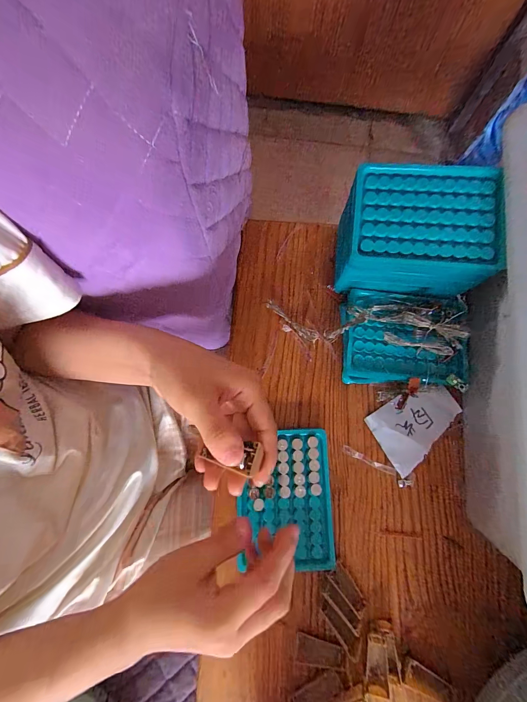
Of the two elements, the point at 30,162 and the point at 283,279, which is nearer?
the point at 30,162

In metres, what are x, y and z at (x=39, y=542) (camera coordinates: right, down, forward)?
(-0.185, 0.159, 0.245)

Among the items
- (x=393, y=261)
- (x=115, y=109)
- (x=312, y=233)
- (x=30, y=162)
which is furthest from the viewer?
(x=312, y=233)

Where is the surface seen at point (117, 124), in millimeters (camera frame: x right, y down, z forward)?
(-67, -104, 136)

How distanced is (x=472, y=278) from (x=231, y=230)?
0.756ft

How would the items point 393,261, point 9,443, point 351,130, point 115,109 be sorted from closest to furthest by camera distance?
point 115,109, point 9,443, point 393,261, point 351,130

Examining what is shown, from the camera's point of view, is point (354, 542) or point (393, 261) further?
point (354, 542)

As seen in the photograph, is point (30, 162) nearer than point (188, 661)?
Yes

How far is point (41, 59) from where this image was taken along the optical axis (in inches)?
5.30

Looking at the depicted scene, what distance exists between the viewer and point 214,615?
17.7 cm

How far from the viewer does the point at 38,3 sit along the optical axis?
0.13 metres

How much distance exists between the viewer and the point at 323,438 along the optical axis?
12.26 inches

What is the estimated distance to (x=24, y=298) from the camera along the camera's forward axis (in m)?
0.23

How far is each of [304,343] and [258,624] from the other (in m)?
0.24

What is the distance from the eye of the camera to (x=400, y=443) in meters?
0.32

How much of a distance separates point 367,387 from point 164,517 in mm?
271

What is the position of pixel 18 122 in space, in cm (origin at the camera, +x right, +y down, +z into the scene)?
(-11.7, -10.9, 14.1)

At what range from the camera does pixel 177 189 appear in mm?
170

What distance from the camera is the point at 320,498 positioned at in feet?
0.99

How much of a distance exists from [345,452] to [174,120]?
0.31 metres

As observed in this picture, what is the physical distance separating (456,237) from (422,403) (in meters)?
0.17

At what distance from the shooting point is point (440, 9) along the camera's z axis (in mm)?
723

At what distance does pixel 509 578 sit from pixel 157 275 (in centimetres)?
43.4
